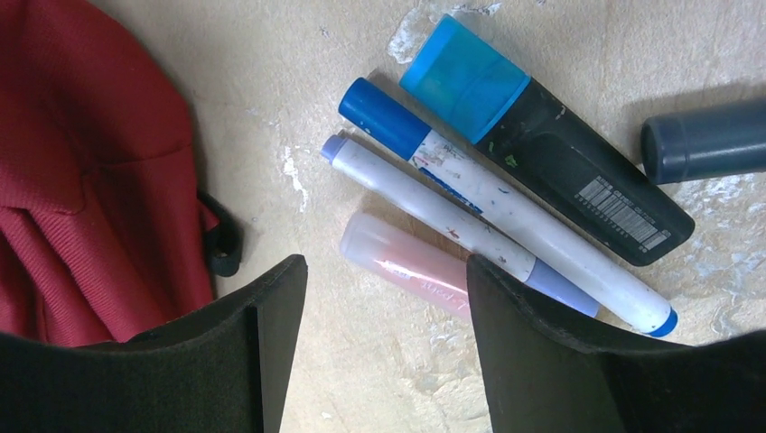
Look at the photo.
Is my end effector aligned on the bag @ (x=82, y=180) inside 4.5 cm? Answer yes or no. No
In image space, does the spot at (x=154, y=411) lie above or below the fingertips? Below
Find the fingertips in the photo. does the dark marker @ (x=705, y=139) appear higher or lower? Higher
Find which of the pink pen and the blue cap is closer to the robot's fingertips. pink pen
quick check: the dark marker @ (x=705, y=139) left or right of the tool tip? right
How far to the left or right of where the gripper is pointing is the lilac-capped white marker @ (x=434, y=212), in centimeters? right by 1.8
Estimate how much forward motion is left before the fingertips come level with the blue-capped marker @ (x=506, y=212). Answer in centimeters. 0.6
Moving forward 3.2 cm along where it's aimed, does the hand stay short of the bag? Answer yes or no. No
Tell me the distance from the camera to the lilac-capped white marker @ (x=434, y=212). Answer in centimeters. 14.7
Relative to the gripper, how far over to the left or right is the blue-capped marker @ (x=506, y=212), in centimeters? right by 4.2
